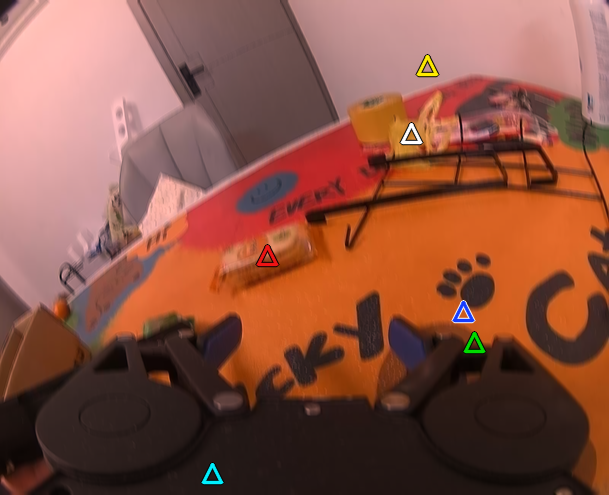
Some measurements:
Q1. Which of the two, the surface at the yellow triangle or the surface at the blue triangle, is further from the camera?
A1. the surface at the yellow triangle

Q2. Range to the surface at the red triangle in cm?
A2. 23.9cm

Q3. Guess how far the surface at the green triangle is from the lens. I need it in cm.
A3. 14.1cm

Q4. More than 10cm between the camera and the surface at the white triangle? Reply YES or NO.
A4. YES

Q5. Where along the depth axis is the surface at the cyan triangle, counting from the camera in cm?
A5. 3.5cm

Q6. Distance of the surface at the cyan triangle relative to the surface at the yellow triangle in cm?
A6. 97.2cm

